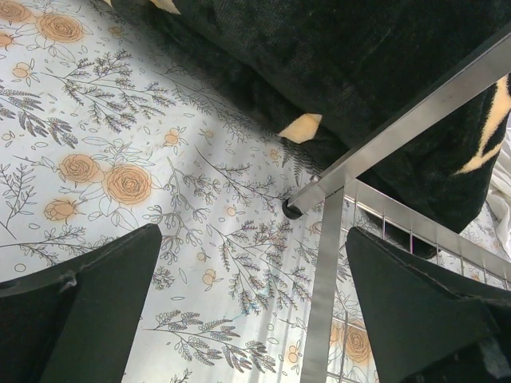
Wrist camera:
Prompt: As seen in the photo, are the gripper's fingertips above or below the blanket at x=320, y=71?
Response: Below.

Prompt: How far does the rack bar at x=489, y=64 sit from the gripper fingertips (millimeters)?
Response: 157 mm.

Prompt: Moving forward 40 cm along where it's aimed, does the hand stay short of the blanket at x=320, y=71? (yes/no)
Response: No.

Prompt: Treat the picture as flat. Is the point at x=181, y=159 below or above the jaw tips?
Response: Above.

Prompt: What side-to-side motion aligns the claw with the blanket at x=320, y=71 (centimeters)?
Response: 5.9 cm to the right.

